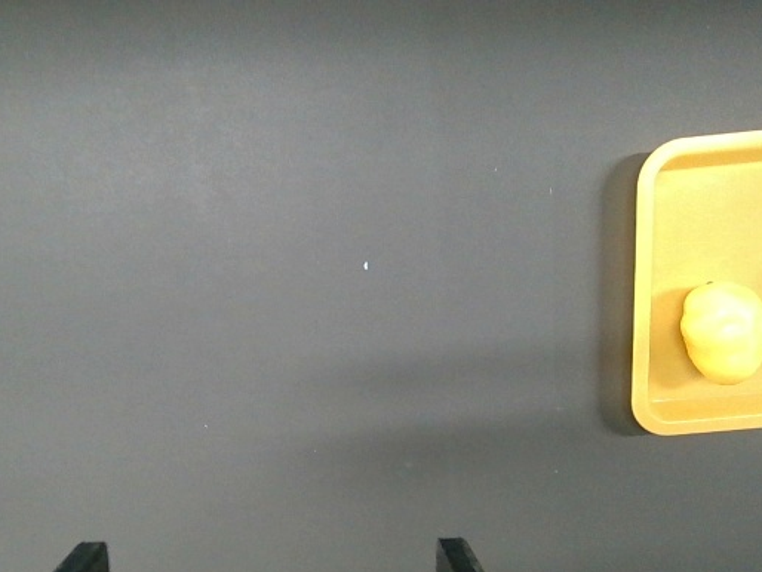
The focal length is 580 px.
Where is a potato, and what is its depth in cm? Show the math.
Pixel: (722, 331)
Opposite edges: (725, 282), (725, 384)
Apparent size = 384 - 282 = 102 px
Real size ≈ 9.1 cm
Distance from the camera = focal length * real size / apparent size = 580 * 9.1 / 102 = 51.7 cm
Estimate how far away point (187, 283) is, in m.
0.54
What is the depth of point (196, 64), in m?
0.50
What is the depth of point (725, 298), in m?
0.49
